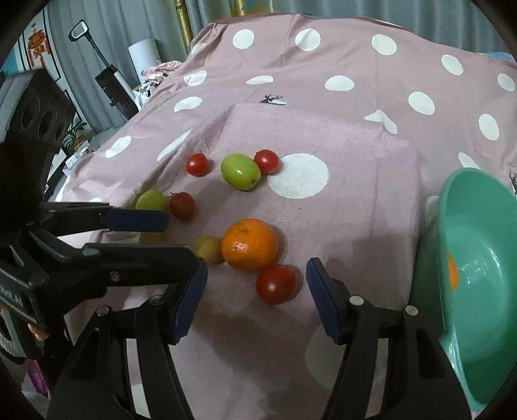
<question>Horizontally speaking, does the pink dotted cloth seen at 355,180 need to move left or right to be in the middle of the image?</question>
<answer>Left</answer>
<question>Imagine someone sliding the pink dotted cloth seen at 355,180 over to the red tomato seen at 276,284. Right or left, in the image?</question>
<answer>Left</answer>
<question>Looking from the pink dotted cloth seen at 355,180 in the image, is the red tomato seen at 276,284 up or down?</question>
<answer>Down</answer>
